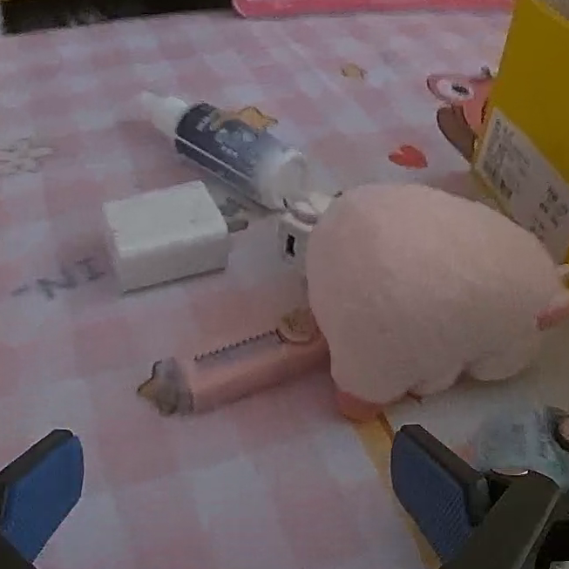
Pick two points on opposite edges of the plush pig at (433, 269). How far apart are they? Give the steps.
Physical size ≈ 7.7 cm
Opposite edges: (410, 185), (463, 374)
Size in the image = sqrt((463 - 410)^2 + (374 - 185)^2) = 196 px
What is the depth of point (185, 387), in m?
0.253
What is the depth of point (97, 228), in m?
0.331
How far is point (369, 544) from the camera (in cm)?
21.8
